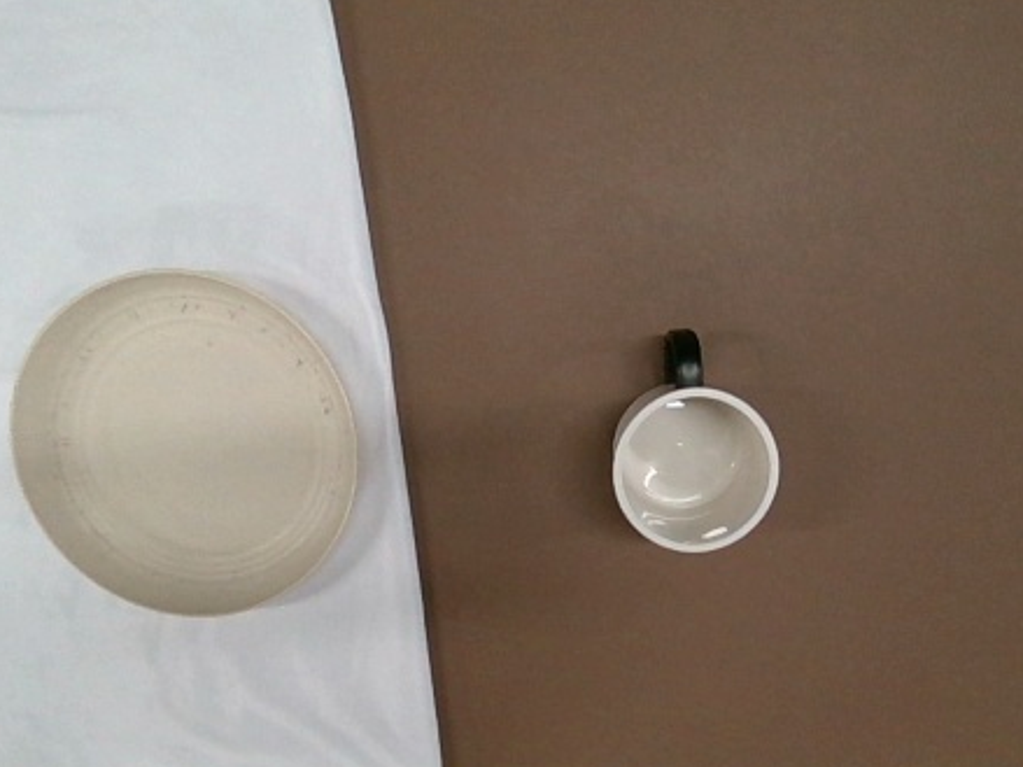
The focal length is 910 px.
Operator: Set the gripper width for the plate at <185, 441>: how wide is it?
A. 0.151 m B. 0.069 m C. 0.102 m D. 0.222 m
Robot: D.
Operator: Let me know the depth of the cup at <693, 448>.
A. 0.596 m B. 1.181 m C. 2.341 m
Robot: A.
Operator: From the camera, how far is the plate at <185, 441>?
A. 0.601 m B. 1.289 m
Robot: A.
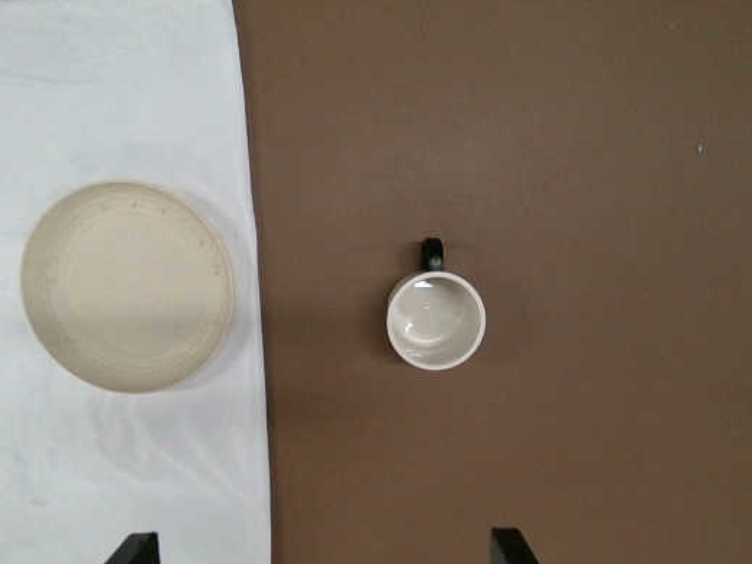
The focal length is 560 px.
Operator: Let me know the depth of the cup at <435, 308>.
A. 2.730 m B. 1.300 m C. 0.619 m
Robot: C.
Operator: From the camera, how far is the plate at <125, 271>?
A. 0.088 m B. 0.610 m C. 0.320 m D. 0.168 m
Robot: B.
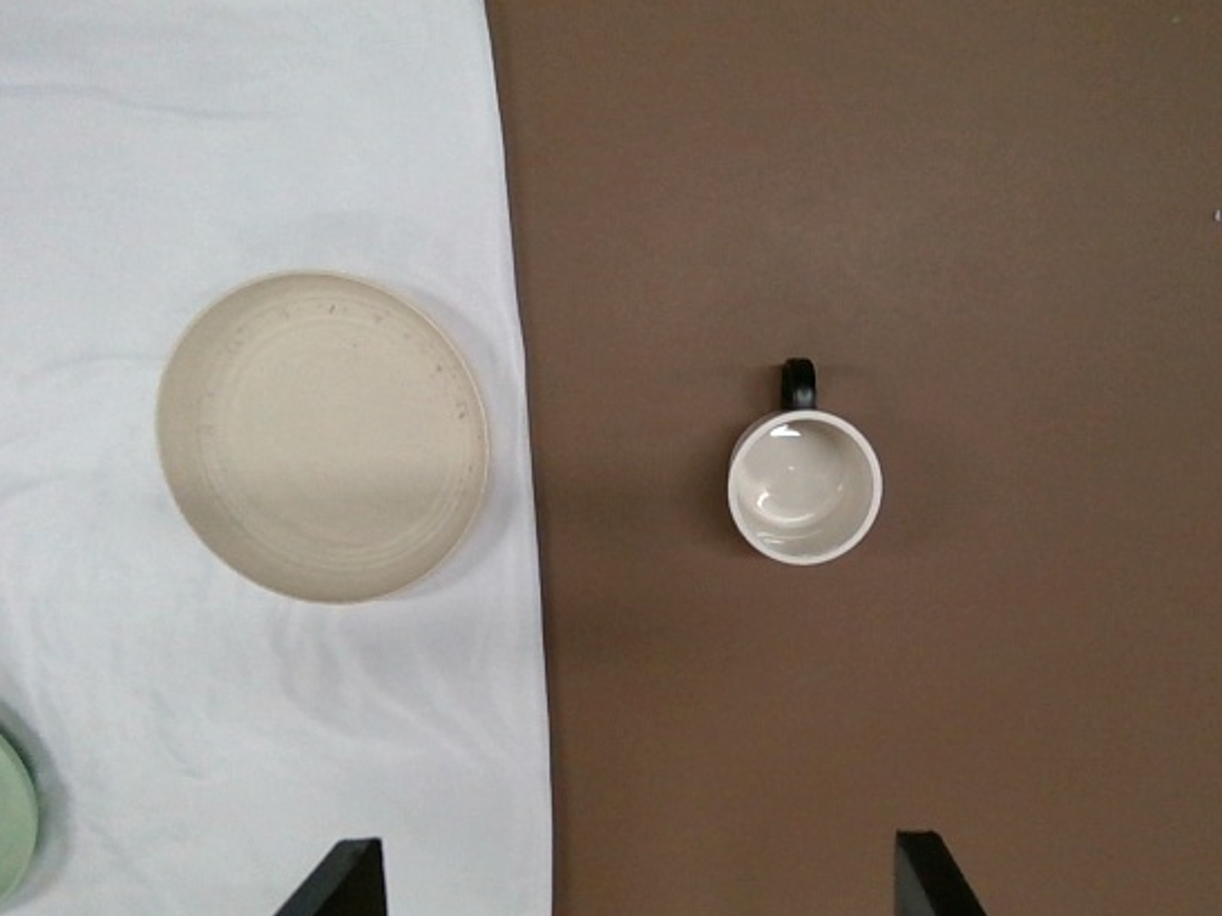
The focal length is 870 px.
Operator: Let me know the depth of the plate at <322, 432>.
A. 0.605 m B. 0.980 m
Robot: A.
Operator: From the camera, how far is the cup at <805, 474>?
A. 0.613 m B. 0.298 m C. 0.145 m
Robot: A.
